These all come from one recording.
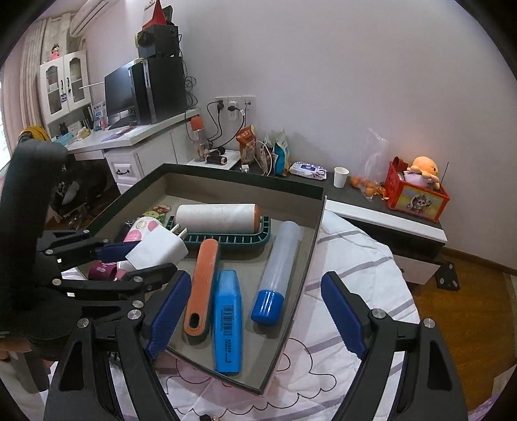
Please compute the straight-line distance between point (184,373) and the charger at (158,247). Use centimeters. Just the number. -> 11.7
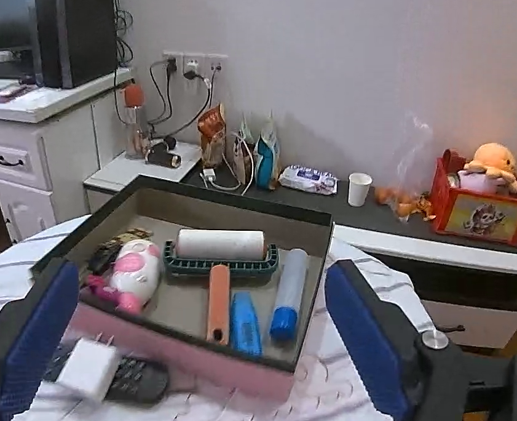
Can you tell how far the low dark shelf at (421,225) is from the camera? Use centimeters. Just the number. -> 110.4
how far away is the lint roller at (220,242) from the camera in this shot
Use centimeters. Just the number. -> 43.0
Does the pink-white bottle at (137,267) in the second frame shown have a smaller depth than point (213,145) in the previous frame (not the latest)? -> yes
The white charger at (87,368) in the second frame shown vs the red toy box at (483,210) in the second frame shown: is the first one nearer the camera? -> yes
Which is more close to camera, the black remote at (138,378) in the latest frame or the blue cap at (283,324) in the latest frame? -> black remote
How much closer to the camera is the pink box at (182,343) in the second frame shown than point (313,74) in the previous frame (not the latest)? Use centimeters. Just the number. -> 41.9
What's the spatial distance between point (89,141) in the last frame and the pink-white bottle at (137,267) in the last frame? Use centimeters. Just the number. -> 90.2
